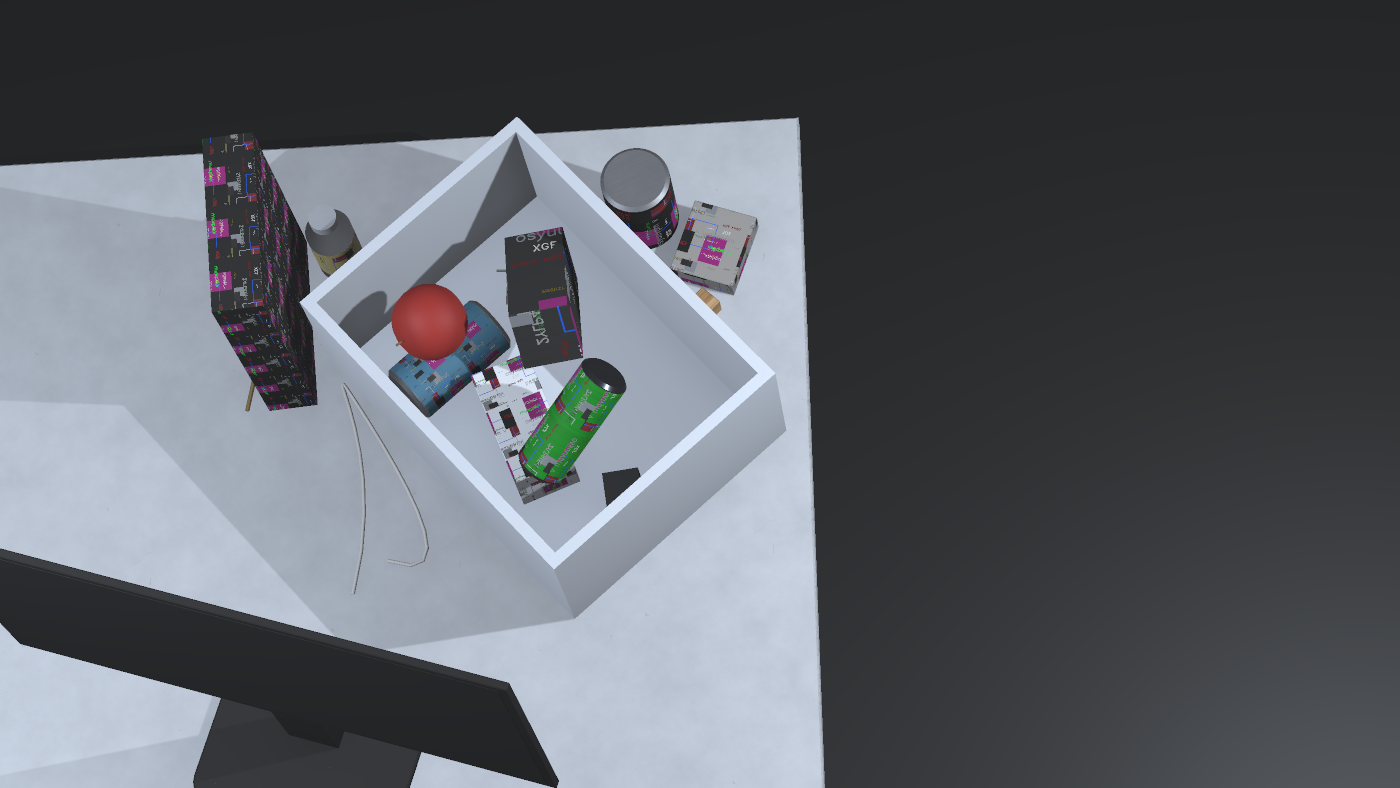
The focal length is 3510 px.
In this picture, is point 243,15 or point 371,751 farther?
point 243,15

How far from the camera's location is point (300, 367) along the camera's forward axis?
12.044 ft

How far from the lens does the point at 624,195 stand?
12.103 feet

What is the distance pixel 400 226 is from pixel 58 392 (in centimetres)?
44.7

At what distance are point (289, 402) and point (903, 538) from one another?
0.92 m

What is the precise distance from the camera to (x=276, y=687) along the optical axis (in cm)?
336.9

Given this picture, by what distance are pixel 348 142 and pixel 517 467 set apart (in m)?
1.06

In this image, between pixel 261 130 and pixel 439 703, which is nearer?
pixel 439 703

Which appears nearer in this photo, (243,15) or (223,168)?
(223,168)

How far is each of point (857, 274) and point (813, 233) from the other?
8.1 cm

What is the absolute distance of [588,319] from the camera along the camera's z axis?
3759mm

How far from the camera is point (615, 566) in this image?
3.62 metres

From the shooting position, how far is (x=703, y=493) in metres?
3.65

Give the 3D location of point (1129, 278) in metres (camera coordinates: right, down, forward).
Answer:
(0.541, -0.145, 4.412)

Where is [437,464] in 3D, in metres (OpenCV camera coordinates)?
(-0.273, 0.073, 3.652)

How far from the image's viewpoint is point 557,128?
455.6cm

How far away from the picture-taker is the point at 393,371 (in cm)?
369.4

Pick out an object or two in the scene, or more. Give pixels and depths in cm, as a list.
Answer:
- can [572, 420]: 355.1 cm
